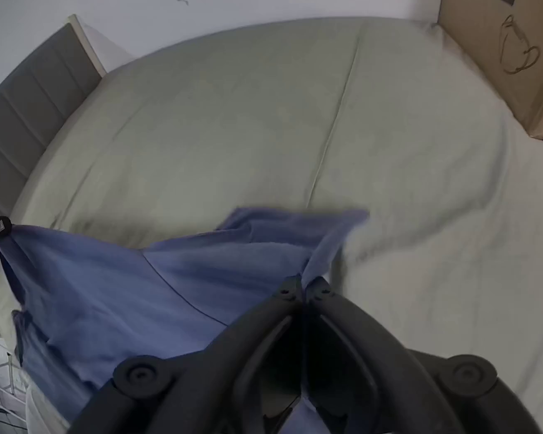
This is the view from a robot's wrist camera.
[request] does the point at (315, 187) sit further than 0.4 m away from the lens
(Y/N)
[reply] N.
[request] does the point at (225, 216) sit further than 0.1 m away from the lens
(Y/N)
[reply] Y.
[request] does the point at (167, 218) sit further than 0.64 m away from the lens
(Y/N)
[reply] N.
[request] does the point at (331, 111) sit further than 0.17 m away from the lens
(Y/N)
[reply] Y.
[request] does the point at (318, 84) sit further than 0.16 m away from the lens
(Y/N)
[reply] Y.
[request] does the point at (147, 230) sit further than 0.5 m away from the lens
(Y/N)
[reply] N.
